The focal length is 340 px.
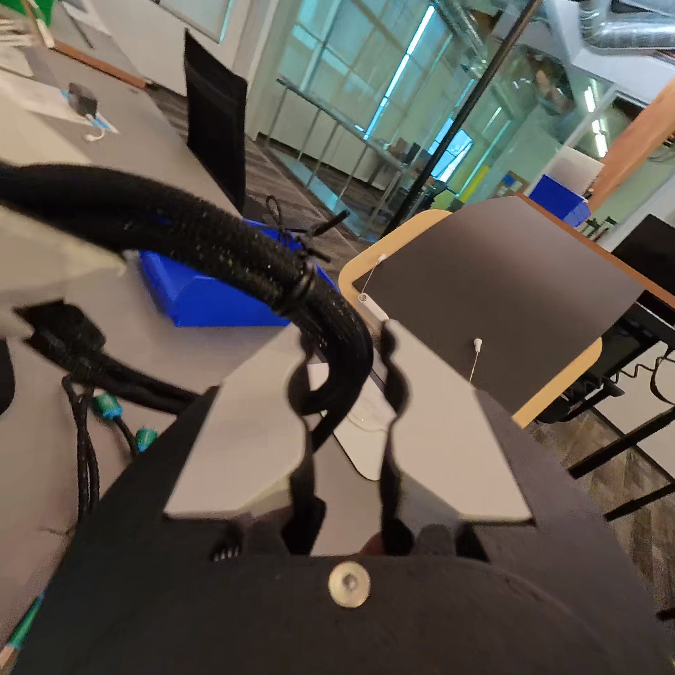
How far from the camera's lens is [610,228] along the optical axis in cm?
340.5

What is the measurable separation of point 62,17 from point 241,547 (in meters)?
2.400

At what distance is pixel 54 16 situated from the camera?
1.541 meters

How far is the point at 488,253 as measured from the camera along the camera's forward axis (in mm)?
518

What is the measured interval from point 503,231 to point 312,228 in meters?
1.222

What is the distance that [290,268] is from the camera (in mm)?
75

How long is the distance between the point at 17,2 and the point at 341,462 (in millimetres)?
1976

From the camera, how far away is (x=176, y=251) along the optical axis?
7.1cm

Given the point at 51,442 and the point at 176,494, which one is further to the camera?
the point at 51,442

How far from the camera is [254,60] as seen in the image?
4.442 metres

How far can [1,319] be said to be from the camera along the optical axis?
9.1 centimetres

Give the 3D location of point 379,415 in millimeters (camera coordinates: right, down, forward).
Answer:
(75, 138, 581)

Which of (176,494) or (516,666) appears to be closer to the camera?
(516,666)

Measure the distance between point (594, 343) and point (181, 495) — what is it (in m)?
0.533

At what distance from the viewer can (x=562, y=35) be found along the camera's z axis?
2.992 meters

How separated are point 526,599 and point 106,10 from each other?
5.531 metres

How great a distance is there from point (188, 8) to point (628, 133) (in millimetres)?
4734

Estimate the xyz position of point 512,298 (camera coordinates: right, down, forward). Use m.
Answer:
(0.253, -0.055, 0.480)

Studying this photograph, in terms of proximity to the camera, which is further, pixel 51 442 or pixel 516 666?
pixel 51 442

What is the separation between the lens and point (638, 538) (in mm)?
2195

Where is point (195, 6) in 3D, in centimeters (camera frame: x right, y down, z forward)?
(-162.6, -378.2, 411.0)

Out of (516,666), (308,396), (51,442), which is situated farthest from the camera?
(51,442)

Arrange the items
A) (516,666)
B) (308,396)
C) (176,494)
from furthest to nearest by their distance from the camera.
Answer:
(308,396) → (176,494) → (516,666)
